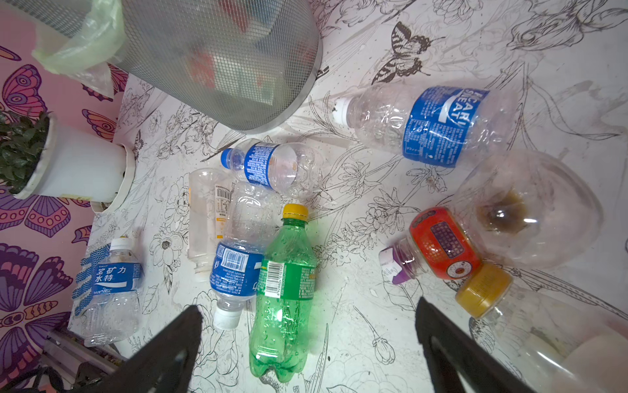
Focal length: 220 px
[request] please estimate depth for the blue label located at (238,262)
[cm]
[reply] Maybe 25.0 centimeters.
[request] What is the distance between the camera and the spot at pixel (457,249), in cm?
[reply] It's roughly 16.5 centimeters from the lens.
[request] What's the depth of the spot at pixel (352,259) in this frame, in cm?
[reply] Estimated at 25.0 centimeters.
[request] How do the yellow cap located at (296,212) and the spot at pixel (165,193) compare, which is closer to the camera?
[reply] It looks like the yellow cap located at (296,212) is nearer.
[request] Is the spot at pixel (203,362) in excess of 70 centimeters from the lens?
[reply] Nope
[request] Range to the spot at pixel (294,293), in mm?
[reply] 218 millimeters from the camera.
